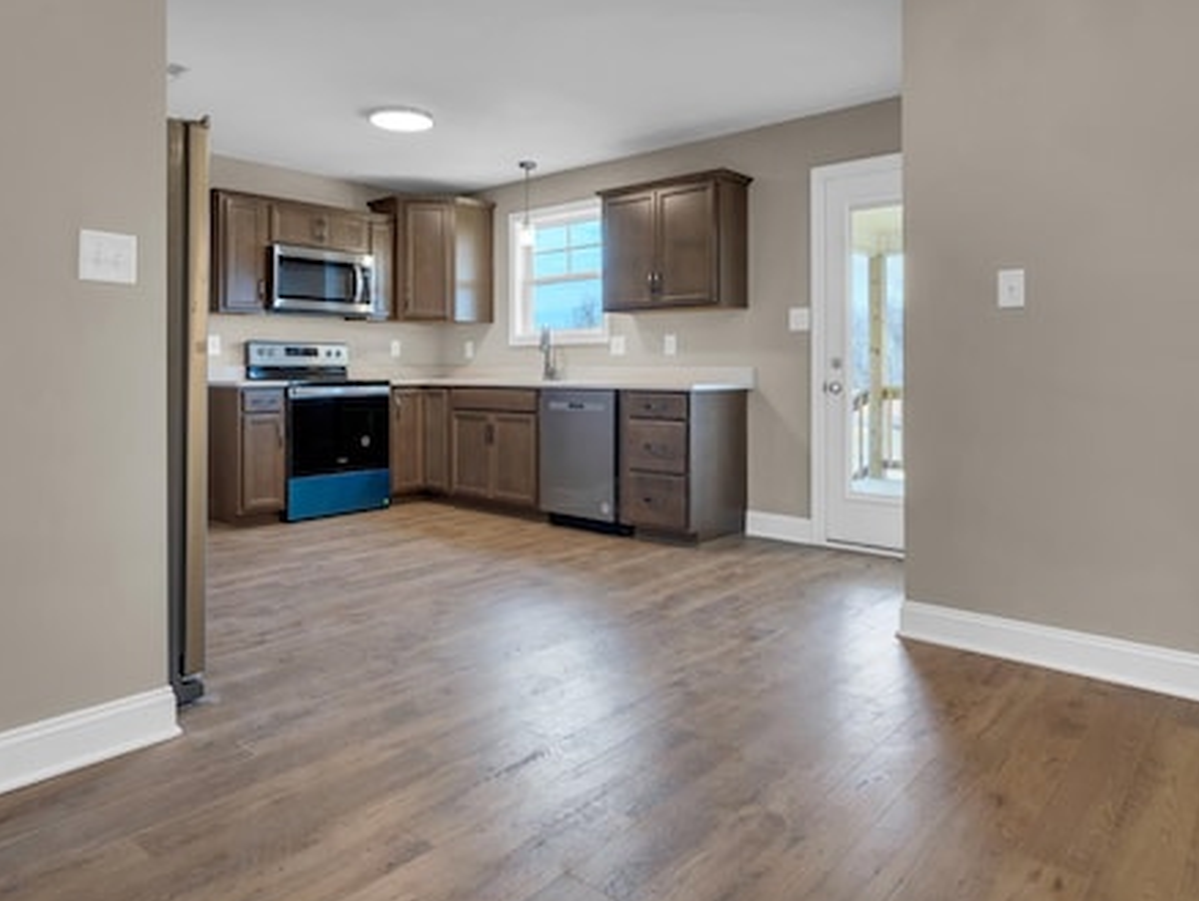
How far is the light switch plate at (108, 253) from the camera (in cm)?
202.7
